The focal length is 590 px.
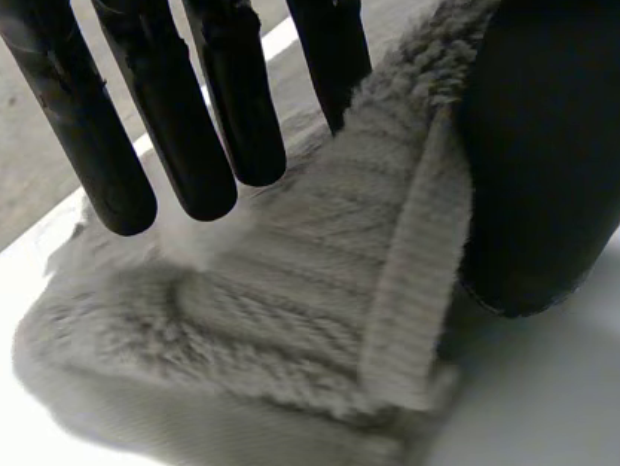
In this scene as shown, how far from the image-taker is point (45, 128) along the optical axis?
570mm

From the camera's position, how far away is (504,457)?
185 mm

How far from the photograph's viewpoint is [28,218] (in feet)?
1.888

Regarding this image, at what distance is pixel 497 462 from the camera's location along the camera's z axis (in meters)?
0.185

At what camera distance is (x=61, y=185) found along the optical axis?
0.584 meters

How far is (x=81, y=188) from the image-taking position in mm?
586

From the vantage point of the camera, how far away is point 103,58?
579 mm

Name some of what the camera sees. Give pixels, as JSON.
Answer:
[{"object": "towel", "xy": [281, 320]}]

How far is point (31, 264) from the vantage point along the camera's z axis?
0.495 m
